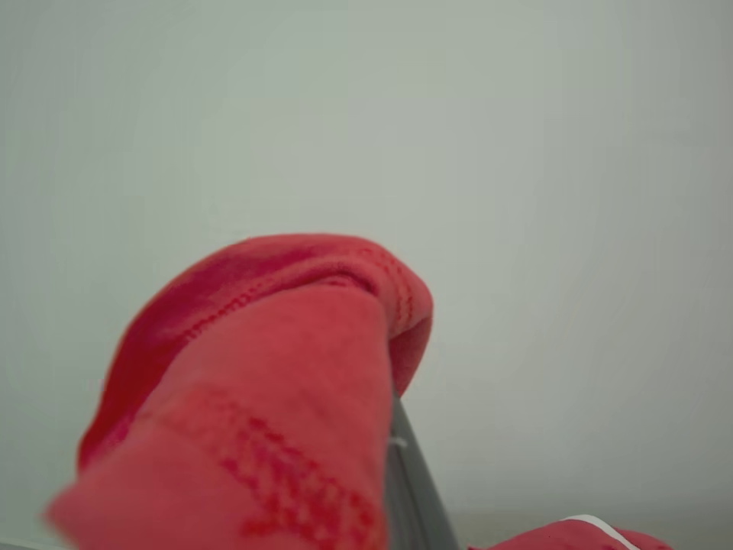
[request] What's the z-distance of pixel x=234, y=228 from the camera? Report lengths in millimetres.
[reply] 554
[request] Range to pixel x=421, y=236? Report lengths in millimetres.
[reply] 543
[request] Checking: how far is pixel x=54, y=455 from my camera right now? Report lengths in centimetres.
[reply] 60.2
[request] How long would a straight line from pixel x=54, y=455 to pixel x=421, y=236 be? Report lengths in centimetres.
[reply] 74.4
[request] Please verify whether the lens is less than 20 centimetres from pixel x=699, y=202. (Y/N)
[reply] N
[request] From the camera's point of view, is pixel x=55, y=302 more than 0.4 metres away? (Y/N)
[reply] Y
